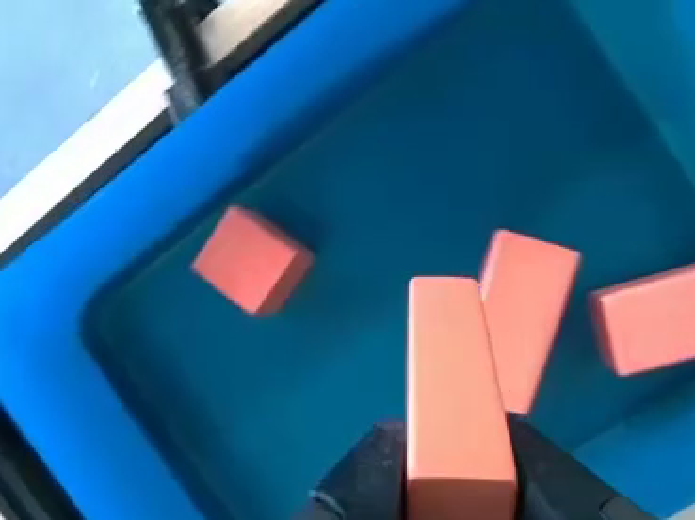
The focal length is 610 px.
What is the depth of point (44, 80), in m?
1.13
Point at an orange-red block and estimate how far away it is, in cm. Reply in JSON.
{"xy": [682, 313], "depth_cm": 21.0}
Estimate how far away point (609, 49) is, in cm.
22.7
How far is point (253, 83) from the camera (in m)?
0.19
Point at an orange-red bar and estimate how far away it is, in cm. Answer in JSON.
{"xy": [460, 487], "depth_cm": 8.1}
